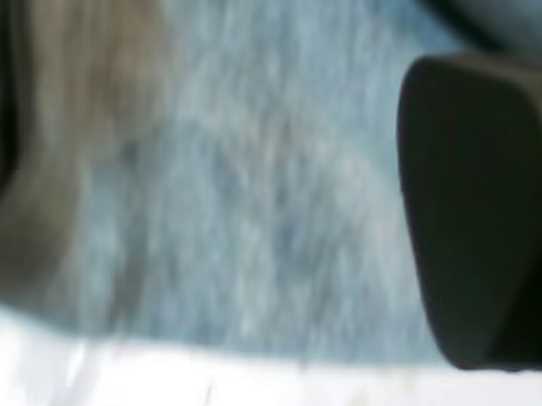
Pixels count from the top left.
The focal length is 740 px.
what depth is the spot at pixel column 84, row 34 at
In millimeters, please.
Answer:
122 millimeters
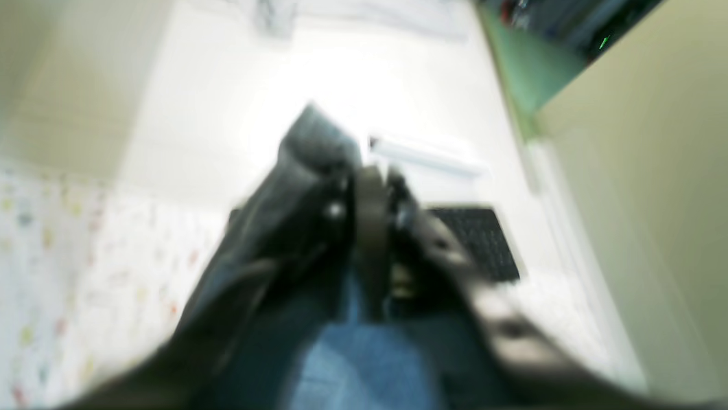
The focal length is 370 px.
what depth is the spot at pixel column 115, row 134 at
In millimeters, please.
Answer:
422 millimeters
